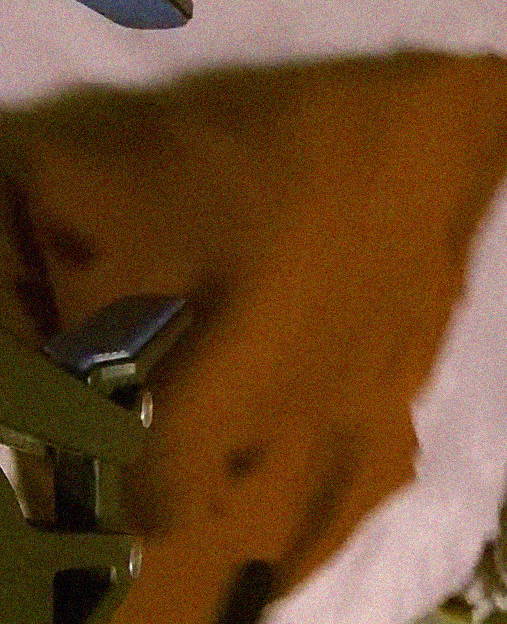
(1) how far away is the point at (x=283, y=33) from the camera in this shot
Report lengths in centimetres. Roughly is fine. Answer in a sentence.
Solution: It's 24 cm away.
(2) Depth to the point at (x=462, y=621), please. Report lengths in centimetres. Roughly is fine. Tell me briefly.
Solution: About 212 cm.
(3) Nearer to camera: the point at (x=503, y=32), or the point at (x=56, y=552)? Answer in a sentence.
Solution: The point at (x=56, y=552) sits closer.
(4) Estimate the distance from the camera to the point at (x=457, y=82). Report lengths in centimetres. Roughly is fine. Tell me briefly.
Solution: Estimated at 30 cm.
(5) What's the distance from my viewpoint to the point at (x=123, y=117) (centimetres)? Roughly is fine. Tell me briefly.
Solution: 22 cm or so.
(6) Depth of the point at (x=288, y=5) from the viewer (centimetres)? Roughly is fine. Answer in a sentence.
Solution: The camera is 24 cm from the point at (x=288, y=5).
